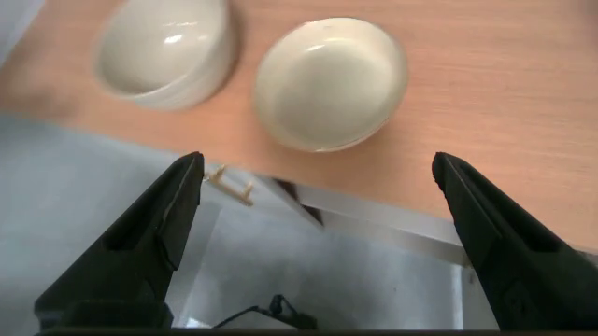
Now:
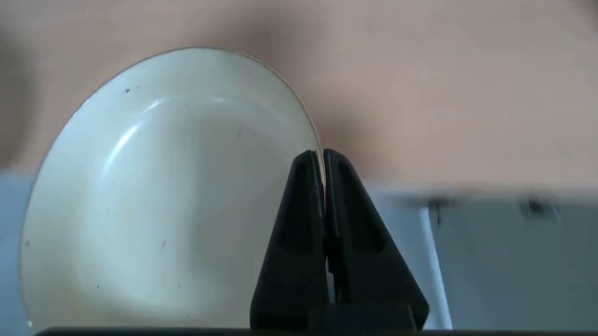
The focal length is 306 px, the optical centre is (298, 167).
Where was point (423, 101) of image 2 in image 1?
[488, 156]
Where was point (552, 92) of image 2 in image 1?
out of view
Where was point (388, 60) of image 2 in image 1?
[462, 116]
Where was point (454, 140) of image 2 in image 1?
[510, 193]
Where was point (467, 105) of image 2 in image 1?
[527, 167]
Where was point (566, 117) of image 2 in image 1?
out of view
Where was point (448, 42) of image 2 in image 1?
[518, 112]
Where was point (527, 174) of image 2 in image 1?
[573, 235]
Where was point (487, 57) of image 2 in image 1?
[552, 131]
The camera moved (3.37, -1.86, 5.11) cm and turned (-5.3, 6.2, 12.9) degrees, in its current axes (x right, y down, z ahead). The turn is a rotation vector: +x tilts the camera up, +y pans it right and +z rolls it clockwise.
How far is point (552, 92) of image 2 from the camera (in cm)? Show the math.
Same point in image 1: out of view, so can't triangulate
Depth ≈ 19.9 cm
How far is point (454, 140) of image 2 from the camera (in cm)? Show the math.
Same point in image 1: (510, 193)
Lens distortion: small
With the camera's turn undone = (510, 193) rotated by (5.3, -6.2, -12.9) degrees = (462, 123)
Shift in y = 123 - 140 = -17 px
Pixels from centre = 123 - 167 = -44 px
Depth = (focal length * move down - pixels from centre * move ahead) / shift = (306 * (-1.86) - (-44) * 5.11) / (-17) = (-569.16 - (-224.84)) / (-17) = -344.32 / (-17) = 20.3 cm
